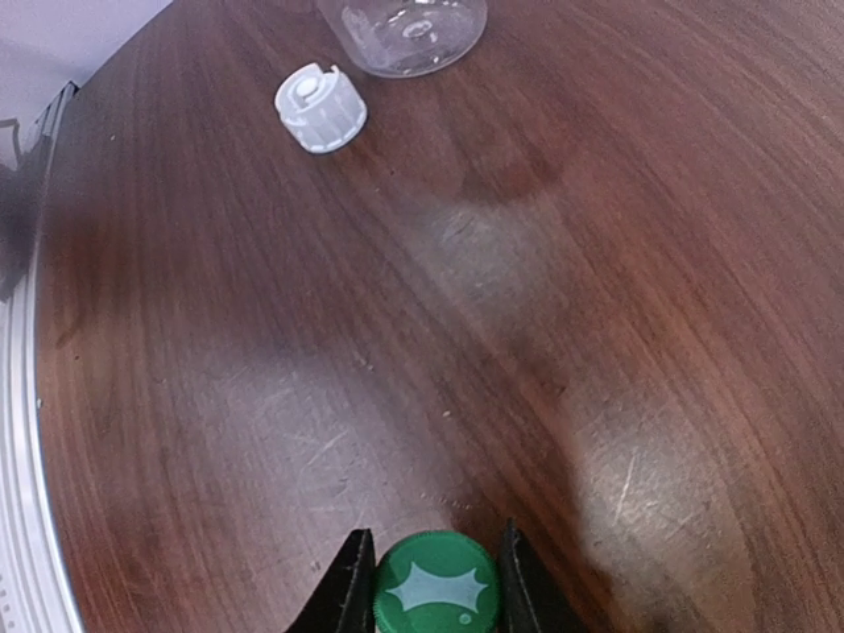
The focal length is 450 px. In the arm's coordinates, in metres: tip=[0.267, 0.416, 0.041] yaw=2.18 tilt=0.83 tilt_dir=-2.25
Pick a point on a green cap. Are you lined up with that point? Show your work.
Green cap: pixel (438, 576)
Going straight down, the gripper lands at: (435, 553)
Offset right in the image ≈ 0.004 m
Offset up in the image ≈ -0.004 m
Image right, in the arm's axes = (cos(yaw), sin(yaw)) = (cos(2.18), sin(2.18)) = (-0.572, 0.820)
Image up, in the arm's axes = (-sin(yaw), cos(yaw)) = (-0.820, -0.572)
Move = offset right * image right + offset up * image up = 0.004 * (-0.572, 0.820) + (-0.004) * (-0.820, -0.572) = (0.001, 0.006) m
Target = tip + move = (0.267, 0.416) + (0.001, 0.006) = (0.268, 0.422) m
Distance to move = sqrt(0.001^2 + 0.006^2) = 0.006 m
Lined up (within 0.02 m)? 0.006 < 0.02, so yes
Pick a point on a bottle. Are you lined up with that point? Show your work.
Bottle: pixel (393, 38)
Going straight down, the gripper lands at: (435, 553)
Offset right in the image ≈ -0.013 m
Offset up in the image ≈ 0.180 m
Image right, in the arm's axes = (cos(yaw), sin(yaw)) = (cos(2.18), sin(2.18)) = (-0.572, 0.820)
Image up, in the arm's axes = (-sin(yaw), cos(yaw)) = (-0.820, -0.572)
Move = offset right * image right + offset up * image up = -0.013 * (-0.572, 0.820) + 0.180 * (-0.820, -0.572) = (-0.140, -0.114) m
Target = tip + move = (0.267, 0.416) + (-0.140, -0.114) = (0.127, 0.302) m
Distance to move = sqrt((-0.140)^2 + (-0.114)^2) = 0.181 m
Lined up (within 0.02 m)? 0.181 >= 0.02, so no
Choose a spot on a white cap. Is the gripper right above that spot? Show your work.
White cap: pixel (321, 106)
Going straight down, the gripper lands at: (435, 553)
Offset right in the image ≈ -0.043 m
Offset up in the image ≈ 0.150 m
Image right, in the arm's axes = (cos(yaw), sin(yaw)) = (cos(2.18), sin(2.18)) = (-0.572, 0.820)
Image up, in the arm's axes = (-sin(yaw), cos(yaw)) = (-0.820, -0.572)
Move = offset right * image right + offset up * image up = -0.043 * (-0.572, 0.820) + 0.150 * (-0.820, -0.572) = (-0.098, -0.121) m
Target = tip + move = (0.267, 0.416) + (-0.098, -0.121) = (0.169, 0.295) m
Distance to move = sqrt((-0.098)^2 + (-0.121)^2) = 0.156 m
Lined up (within 0.02 m)? 0.156 >= 0.02, so no
